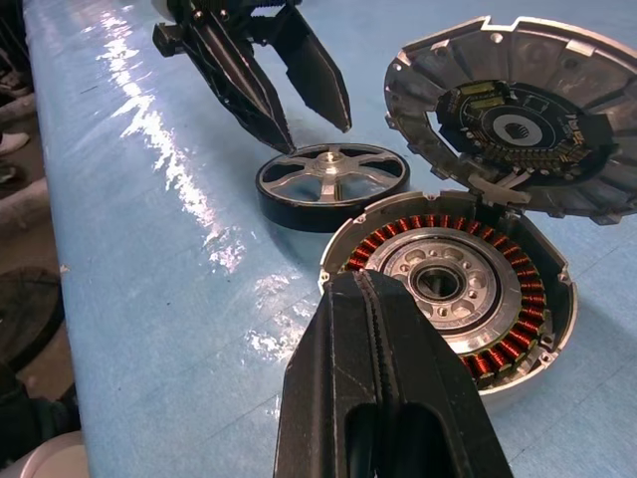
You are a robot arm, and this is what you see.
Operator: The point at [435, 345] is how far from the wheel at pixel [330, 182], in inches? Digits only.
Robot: 5.9
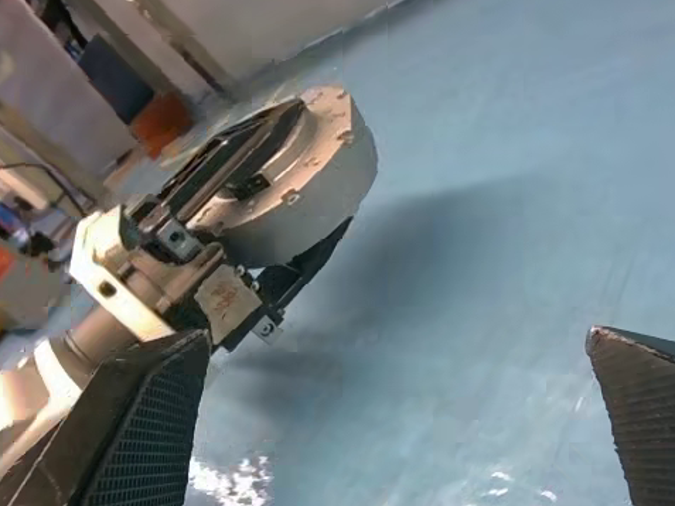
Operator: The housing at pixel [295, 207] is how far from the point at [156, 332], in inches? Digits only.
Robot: 2.8
